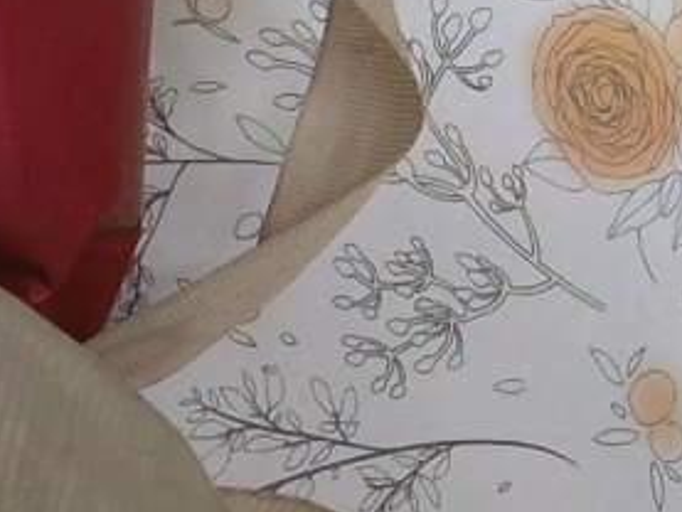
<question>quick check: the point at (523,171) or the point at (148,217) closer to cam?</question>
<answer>The point at (148,217)</answer>
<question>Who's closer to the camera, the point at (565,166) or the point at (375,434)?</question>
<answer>The point at (375,434)</answer>
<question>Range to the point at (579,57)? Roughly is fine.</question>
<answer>About 21cm</answer>
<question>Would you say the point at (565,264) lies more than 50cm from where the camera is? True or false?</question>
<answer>False</answer>
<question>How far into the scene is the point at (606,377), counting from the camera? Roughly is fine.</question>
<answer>About 20cm</answer>
